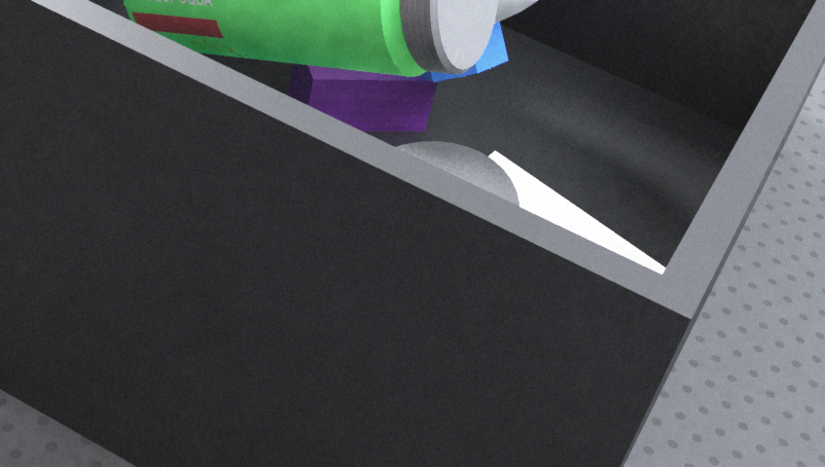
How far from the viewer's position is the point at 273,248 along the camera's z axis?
0.39m

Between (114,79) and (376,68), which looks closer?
(114,79)

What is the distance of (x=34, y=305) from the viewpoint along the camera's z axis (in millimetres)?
452

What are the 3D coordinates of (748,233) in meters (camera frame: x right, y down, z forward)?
(0.170, 0.000, 0.667)

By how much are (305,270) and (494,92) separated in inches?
13.54

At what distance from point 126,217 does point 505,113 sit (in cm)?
32.5

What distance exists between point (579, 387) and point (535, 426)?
2.2 cm

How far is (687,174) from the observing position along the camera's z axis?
68.9cm

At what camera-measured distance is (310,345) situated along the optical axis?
0.40 metres

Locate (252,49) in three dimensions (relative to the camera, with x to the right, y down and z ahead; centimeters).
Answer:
(-6.1, -7.1, 50.6)

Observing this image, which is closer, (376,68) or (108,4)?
(376,68)

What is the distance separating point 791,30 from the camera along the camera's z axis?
0.69 m

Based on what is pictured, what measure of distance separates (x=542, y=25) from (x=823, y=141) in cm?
17.4

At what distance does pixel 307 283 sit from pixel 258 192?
0.03 m

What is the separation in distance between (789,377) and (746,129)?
213mm

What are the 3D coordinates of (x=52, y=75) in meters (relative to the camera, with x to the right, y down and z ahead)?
(-0.107, -0.047, 0.391)

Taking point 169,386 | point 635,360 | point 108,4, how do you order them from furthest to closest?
1. point 108,4
2. point 169,386
3. point 635,360

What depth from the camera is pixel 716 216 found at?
0.37 metres

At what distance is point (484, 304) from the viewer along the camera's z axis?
36.1 centimetres

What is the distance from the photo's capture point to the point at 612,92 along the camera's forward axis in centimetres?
73.6

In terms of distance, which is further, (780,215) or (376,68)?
(780,215)

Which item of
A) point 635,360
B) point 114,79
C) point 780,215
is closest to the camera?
point 635,360

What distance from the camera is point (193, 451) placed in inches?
17.88
